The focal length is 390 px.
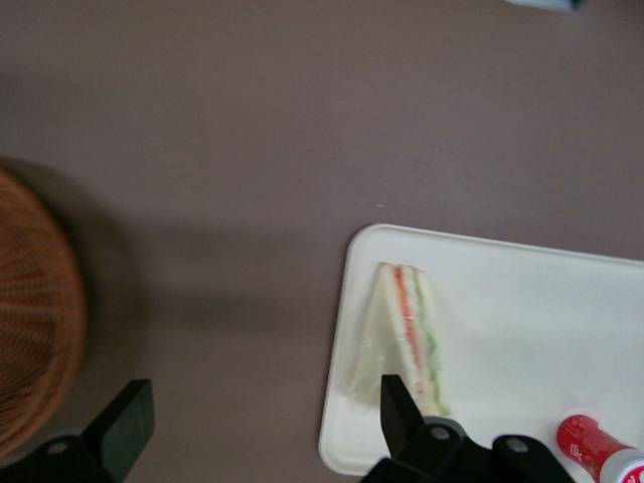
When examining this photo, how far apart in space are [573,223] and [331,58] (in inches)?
11.84

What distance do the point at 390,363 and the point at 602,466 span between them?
0.224m

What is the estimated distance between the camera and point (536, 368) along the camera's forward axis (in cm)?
41.9

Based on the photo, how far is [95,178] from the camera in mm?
371

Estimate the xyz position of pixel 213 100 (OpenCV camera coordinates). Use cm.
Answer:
(-10.6, -14.0, 37.3)

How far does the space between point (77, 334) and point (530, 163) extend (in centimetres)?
45.7

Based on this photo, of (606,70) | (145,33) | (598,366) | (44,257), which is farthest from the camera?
(598,366)

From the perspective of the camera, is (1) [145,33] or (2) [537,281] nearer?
(1) [145,33]

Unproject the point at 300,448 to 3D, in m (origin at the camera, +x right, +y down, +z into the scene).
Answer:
(-0.026, 0.213, 0.411)

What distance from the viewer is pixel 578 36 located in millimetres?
389

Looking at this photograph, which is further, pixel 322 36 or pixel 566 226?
pixel 566 226

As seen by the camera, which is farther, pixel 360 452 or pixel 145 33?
pixel 360 452

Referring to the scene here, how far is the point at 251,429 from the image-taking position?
406 mm

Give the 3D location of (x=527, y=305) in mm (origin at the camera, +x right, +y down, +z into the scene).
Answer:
(215, 62, 412)

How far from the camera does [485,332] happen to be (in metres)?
0.411

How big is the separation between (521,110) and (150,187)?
377 mm

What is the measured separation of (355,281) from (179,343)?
0.188m

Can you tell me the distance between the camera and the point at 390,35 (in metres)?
0.378

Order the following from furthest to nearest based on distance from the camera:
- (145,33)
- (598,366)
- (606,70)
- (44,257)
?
(598,366), (606,70), (145,33), (44,257)

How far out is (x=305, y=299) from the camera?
0.397m

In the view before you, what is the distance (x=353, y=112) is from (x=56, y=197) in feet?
0.974

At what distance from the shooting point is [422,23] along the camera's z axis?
1.243 feet

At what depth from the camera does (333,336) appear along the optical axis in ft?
1.320
